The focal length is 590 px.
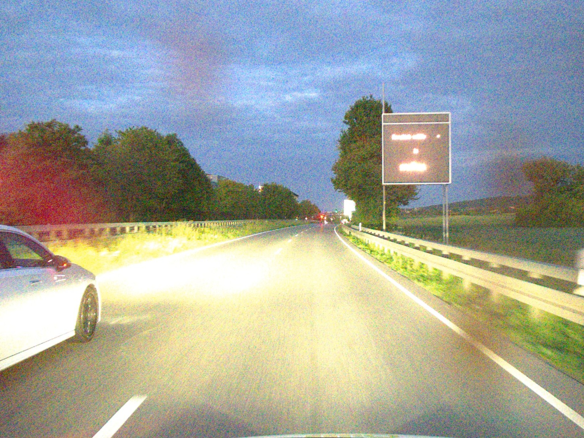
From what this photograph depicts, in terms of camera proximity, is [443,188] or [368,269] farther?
[443,188]

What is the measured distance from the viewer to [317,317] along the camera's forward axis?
29.9 feet

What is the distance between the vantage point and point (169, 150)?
79192 mm

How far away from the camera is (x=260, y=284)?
13526mm

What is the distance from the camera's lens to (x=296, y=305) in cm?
1027

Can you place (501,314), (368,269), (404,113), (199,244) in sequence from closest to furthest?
(501,314) → (368,269) → (199,244) → (404,113)

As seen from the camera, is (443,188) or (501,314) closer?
(501,314)

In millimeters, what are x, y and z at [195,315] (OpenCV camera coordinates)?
(-1488, 1428, 9222)

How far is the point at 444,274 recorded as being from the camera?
585 inches

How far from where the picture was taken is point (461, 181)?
30.8 m

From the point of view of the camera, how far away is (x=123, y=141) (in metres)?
67.3

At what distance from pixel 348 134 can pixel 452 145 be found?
29.0m

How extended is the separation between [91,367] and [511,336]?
5.26 m

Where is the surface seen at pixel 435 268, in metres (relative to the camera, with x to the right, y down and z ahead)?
(4.26, 1.39, 17.32)

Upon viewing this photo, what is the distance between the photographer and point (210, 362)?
648 cm

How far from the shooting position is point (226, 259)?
20852mm

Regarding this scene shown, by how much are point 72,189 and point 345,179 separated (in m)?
26.9

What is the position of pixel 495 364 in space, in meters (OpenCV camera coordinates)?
(2.17, 1.48, 6.21)

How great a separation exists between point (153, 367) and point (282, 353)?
145cm

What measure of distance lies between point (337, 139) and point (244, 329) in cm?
5294

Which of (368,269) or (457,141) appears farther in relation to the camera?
(457,141)

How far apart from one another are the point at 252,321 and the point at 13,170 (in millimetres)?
46353

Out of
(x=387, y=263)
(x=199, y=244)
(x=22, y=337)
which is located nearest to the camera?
(x=22, y=337)
